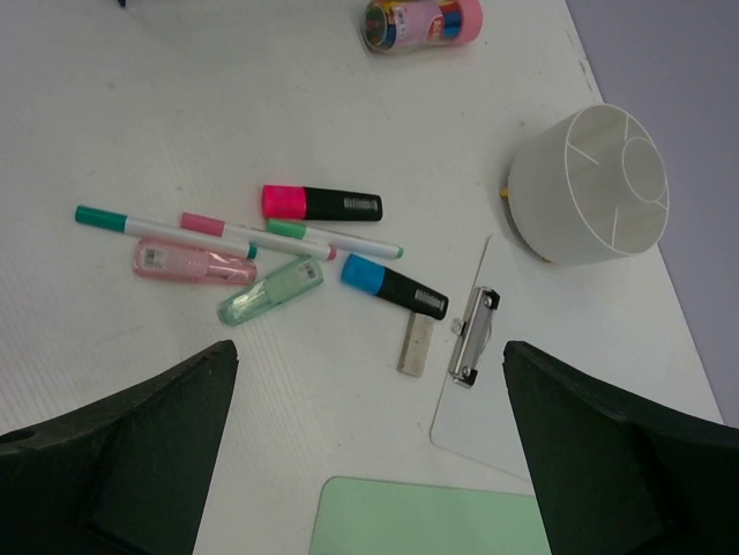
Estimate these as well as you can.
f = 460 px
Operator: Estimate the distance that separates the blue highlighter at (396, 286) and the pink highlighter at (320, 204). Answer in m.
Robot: 0.094 metres.
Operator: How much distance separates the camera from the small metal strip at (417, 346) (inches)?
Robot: 15.8 inches.
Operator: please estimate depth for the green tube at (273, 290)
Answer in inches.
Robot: 13.6 inches.
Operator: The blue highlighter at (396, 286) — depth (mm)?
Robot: 392 millimetres.
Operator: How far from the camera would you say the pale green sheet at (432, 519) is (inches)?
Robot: 15.4 inches.
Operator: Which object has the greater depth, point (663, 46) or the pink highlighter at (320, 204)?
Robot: Point (663, 46).
